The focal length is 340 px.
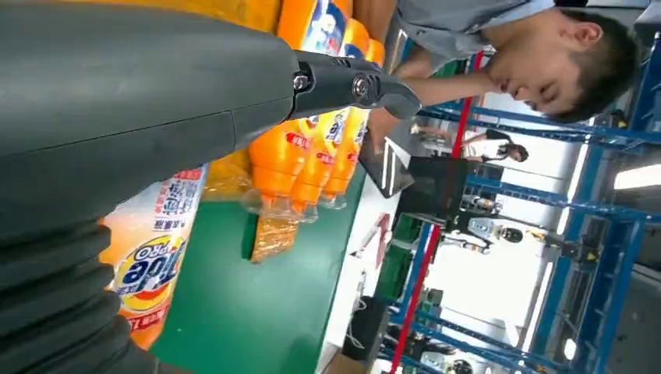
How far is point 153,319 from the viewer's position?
0.880 feet

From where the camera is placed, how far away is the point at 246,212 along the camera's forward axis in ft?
1.48
